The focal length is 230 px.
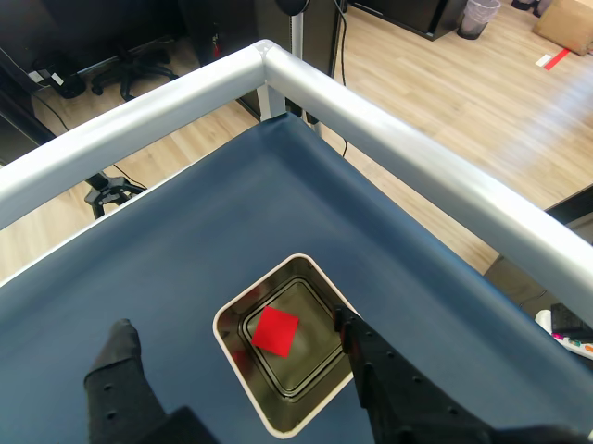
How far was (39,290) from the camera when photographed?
22.4 cm

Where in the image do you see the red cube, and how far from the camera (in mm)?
(276, 331), 190 mm

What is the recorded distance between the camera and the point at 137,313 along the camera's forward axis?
21.7 centimetres

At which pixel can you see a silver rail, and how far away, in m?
(417, 157), 0.175 m

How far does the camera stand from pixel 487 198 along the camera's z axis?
156 mm

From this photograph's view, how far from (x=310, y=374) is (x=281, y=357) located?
27mm

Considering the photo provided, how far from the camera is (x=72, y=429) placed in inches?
7.27

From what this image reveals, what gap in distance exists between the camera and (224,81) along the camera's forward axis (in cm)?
22.6

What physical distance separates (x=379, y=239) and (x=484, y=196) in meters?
0.095

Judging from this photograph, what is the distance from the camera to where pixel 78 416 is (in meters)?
0.188

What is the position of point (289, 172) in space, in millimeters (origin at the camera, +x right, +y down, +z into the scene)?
(-1, -59, 269)

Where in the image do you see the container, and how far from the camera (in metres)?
(312, 350), 0.194 metres

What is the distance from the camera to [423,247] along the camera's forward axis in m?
0.226

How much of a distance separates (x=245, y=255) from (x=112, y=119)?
0.171m

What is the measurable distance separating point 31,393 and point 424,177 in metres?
0.384

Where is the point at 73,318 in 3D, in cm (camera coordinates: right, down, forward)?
(-20.7, 9.3, 21.6)

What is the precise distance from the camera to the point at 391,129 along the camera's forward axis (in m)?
0.185
